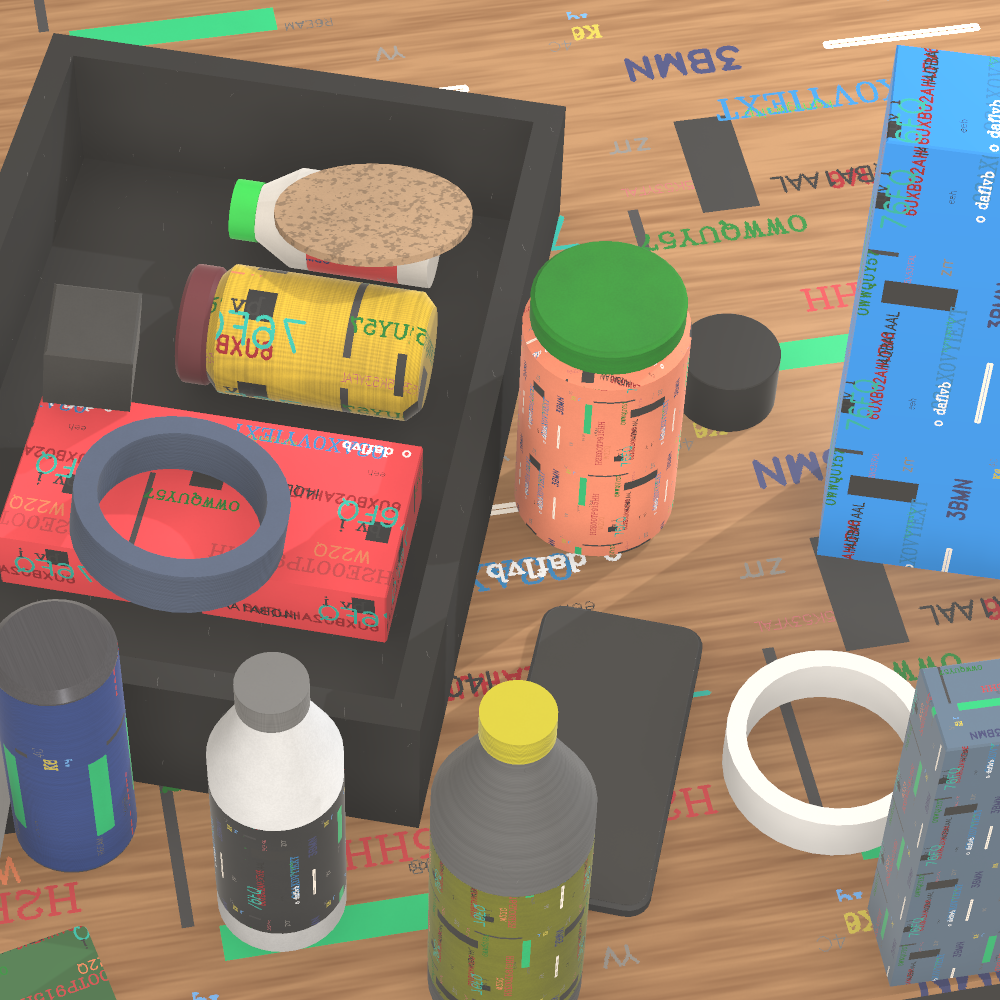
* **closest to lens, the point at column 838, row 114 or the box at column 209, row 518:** The box at column 209, row 518
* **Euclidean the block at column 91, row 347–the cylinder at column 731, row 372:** 0.31 m
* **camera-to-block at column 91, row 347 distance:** 1.48 m
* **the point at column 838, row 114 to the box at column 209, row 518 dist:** 0.44 m
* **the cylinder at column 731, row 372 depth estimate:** 1.55 m
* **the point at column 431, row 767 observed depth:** 1.43 m
